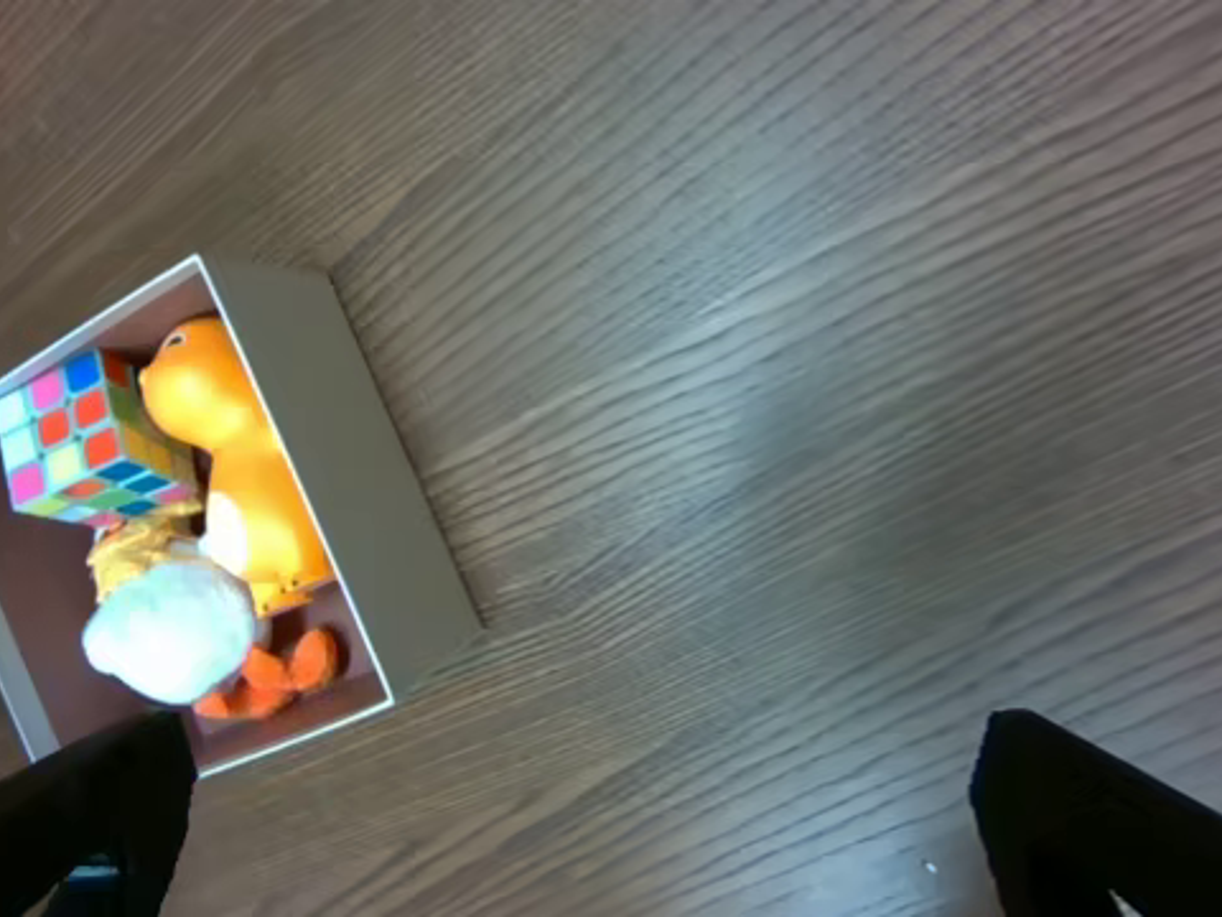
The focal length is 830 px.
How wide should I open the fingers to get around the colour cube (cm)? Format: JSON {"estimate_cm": 6.9}
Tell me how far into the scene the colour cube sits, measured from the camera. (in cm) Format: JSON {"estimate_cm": 36.2}
